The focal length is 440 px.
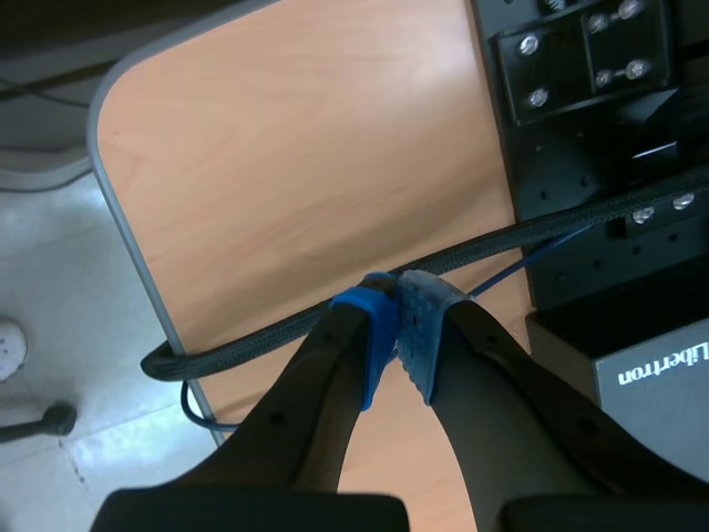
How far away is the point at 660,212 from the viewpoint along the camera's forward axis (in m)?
0.286

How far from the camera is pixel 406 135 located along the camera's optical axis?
0.267 metres

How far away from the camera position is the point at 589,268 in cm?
29.9

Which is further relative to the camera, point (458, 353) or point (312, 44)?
point (312, 44)

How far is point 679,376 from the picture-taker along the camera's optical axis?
0.247m

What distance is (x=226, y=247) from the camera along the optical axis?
26.6 centimetres

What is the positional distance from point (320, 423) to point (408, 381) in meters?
0.246

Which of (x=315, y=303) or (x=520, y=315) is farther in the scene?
(x=520, y=315)

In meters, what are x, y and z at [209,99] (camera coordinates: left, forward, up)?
(0.084, 0.245, 0.099)

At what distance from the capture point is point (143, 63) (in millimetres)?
236

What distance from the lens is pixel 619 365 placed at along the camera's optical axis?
239 mm

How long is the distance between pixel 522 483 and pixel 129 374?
1079 millimetres

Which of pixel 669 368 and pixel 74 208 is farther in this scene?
pixel 74 208

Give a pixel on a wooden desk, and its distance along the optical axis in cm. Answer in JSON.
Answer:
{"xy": [300, 166], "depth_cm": 26.1}

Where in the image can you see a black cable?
(293, 328)

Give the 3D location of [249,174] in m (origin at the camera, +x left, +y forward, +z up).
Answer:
(0.064, 0.258, 0.059)

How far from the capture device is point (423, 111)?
265mm

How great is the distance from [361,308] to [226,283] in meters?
0.186

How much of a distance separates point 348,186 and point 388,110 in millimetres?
51
